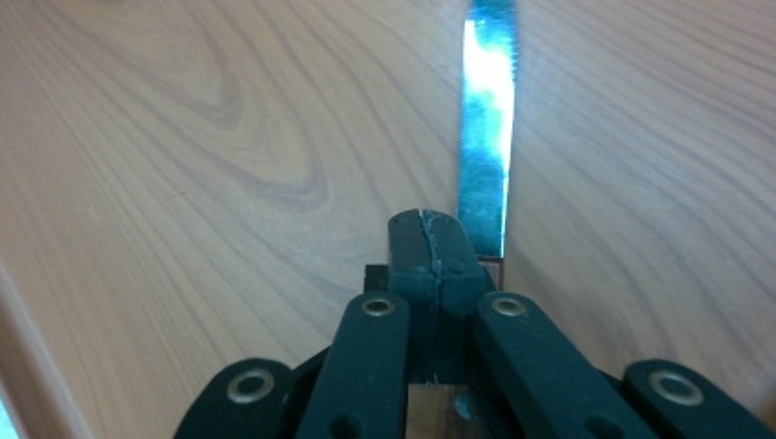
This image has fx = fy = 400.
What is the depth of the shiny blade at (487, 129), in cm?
12.2
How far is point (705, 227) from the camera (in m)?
0.101
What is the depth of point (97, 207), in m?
0.154
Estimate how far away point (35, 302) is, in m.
0.153
